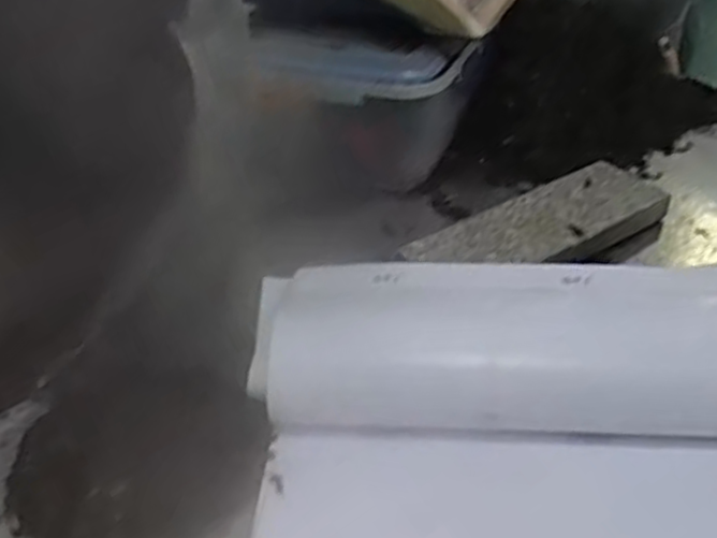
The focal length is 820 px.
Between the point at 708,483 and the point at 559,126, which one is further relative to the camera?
the point at 559,126

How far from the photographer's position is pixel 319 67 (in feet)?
2.81

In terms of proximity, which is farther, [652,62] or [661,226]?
[652,62]

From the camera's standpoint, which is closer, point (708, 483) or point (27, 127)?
point (708, 483)

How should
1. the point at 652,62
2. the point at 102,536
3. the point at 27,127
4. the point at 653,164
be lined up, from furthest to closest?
1. the point at 652,62
2. the point at 653,164
3. the point at 27,127
4. the point at 102,536

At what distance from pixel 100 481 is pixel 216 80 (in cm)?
43.4

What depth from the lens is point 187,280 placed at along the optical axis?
0.82 m

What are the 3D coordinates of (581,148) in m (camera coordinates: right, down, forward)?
(0.269, -0.146, 1.001)

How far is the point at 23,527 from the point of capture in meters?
0.58

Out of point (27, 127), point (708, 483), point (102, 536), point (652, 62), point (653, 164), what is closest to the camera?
point (102, 536)

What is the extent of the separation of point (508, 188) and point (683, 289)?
0.28 metres

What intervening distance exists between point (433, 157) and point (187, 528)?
528mm

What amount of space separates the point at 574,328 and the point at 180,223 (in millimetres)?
395

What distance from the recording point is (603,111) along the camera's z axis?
1026 millimetres

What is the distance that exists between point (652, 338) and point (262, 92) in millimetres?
453

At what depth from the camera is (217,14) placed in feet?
2.75

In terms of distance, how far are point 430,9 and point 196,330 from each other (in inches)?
15.99

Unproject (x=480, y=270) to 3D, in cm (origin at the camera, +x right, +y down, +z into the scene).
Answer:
(11.0, 0.1, 74.8)

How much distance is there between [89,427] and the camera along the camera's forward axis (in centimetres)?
65.0

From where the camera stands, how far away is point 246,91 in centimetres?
85.6

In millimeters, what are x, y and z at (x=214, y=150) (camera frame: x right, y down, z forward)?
(-151, -124, 852)

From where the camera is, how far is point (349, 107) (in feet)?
2.83

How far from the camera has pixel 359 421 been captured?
2.159 ft
